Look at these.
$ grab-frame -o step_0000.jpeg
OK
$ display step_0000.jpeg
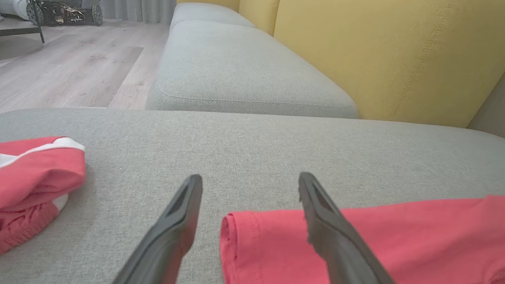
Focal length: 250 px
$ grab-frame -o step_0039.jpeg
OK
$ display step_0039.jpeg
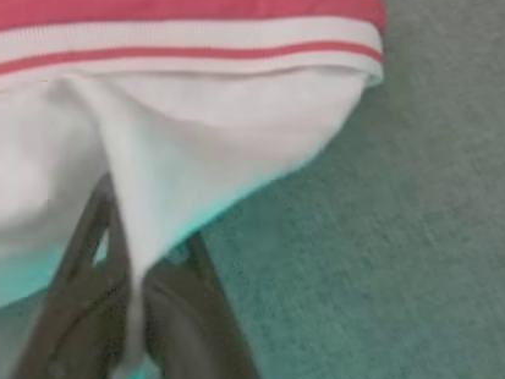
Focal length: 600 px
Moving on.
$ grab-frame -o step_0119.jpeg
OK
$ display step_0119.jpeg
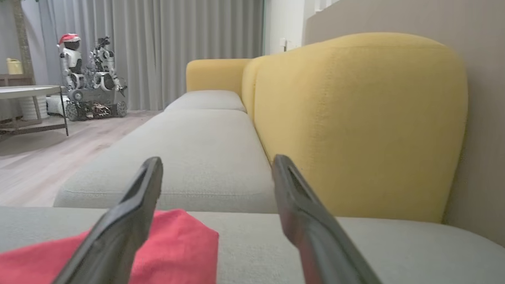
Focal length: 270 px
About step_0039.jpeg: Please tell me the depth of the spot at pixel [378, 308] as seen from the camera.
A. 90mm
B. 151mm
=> B.
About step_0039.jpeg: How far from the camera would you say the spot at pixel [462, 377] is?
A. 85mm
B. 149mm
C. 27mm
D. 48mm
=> B.
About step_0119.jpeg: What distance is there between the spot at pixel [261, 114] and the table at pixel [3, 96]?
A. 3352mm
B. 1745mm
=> B.
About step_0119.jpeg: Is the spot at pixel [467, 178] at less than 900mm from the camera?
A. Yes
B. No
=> A.
